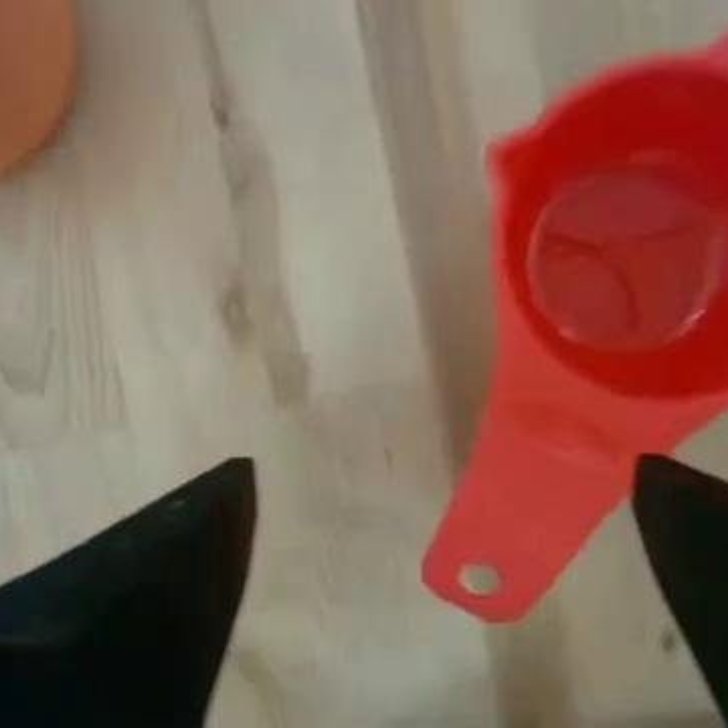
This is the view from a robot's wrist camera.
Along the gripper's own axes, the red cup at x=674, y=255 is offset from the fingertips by 0.066 m right, 0.025 m up and 0.078 m forward.
